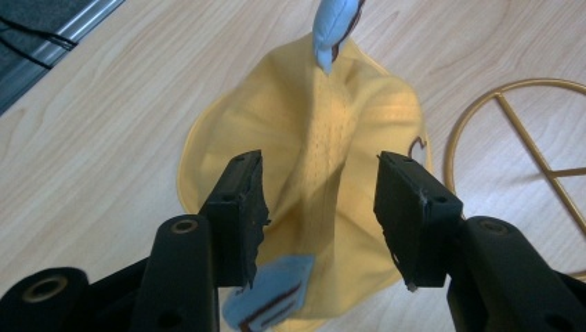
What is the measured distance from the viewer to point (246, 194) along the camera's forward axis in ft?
0.27

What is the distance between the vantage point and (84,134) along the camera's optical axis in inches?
10.47

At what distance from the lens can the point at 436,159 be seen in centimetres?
24.3

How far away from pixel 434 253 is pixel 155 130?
0.25m

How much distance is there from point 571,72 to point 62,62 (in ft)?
1.46

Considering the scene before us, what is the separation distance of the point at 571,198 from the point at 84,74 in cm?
42.6

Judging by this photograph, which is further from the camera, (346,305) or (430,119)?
(430,119)

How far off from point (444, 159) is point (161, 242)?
23.5 centimetres

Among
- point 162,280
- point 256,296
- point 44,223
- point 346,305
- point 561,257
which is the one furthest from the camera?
point 44,223

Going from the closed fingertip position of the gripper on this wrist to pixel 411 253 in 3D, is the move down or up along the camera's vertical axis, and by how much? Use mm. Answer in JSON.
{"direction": "down", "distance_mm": 21}

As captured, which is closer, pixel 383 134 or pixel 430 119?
pixel 383 134

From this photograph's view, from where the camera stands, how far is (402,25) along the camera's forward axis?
260mm

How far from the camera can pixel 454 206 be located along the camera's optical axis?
72 mm

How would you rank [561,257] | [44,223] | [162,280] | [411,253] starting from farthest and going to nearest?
1. [44,223]
2. [561,257]
3. [411,253]
4. [162,280]

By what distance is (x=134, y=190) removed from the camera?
0.26 meters

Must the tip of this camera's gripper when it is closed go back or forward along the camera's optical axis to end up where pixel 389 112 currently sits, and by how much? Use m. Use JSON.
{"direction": "forward", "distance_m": 0.025}

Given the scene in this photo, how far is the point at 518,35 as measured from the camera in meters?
0.25

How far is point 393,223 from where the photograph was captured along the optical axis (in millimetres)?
90

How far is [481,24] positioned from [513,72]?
1.95 inches

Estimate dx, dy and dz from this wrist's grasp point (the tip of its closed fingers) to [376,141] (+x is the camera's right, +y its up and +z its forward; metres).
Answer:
(0.029, 0.013, 0.028)

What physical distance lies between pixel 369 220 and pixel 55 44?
1.26m

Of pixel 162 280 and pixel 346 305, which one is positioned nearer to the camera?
pixel 162 280

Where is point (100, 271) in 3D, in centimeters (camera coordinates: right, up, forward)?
(-16.1, -8.8, 24.9)

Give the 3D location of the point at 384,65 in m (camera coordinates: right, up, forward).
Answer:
(0.079, 0.086, 0.256)

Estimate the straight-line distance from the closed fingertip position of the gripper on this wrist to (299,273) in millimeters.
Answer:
37

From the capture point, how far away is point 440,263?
0.08m

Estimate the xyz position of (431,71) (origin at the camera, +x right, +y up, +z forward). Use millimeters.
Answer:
(118, 81, 253)
